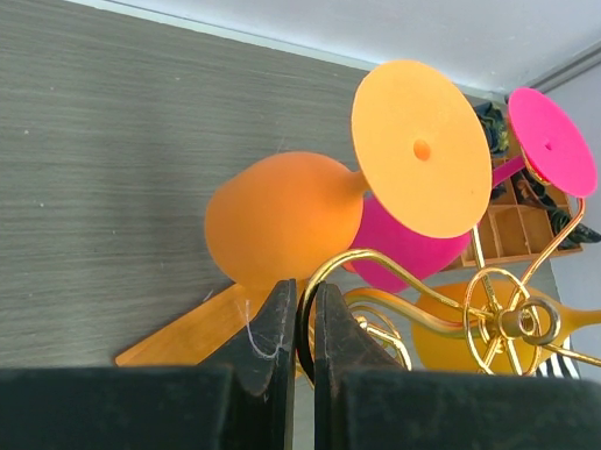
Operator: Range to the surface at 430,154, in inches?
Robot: Around 7.5 inches.
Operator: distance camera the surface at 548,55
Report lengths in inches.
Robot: Close to 32.3 inches.
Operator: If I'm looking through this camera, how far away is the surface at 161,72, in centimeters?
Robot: 52.6 centimeters.
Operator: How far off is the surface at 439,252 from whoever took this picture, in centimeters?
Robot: About 33.1 centimeters.
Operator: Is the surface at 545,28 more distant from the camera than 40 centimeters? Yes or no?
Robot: yes
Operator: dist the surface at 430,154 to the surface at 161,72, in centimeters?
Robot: ~42.3 centimeters
